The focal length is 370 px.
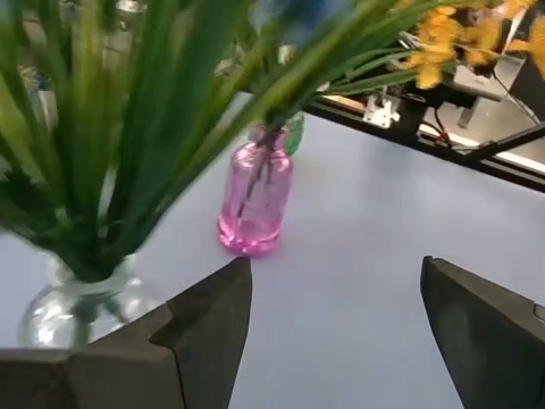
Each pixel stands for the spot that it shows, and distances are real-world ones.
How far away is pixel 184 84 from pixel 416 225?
0.420 meters

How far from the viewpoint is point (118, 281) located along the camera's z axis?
6.42 inches

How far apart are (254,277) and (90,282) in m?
0.204

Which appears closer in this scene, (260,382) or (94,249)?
(94,249)

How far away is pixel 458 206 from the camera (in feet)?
1.760

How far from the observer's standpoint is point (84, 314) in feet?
0.545

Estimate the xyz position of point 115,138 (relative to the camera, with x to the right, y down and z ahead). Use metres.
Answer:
(-0.050, -0.021, 0.122)

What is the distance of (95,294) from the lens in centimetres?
16.1

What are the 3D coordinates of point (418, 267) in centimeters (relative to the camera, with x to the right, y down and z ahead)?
(16.5, 7.1, 40.1)

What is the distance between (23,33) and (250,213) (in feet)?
0.834

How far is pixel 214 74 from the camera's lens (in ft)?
0.378

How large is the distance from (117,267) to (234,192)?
19.0cm

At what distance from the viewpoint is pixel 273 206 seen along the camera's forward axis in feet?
1.151

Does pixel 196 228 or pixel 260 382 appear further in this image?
pixel 196 228

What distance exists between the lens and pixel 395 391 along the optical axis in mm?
278

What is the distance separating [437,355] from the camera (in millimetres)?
311

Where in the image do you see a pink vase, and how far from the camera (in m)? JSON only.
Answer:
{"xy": [254, 205], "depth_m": 0.344}

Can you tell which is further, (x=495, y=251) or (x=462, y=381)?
(x=495, y=251)

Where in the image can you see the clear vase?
(74, 307)
